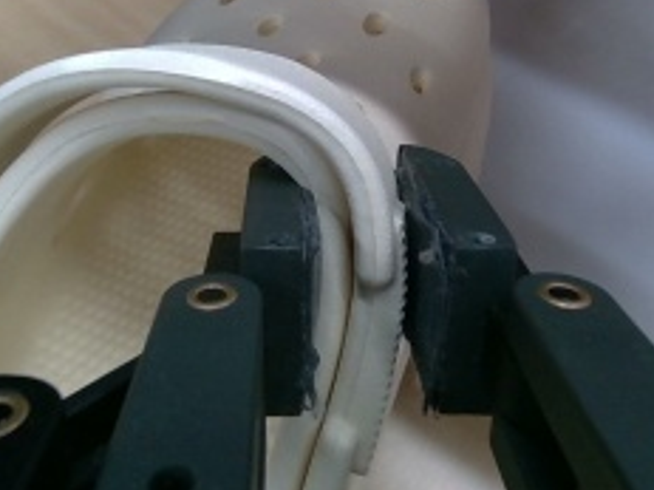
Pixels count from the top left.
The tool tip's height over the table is 9.8 cm.
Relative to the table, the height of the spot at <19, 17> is 0.0 cm.
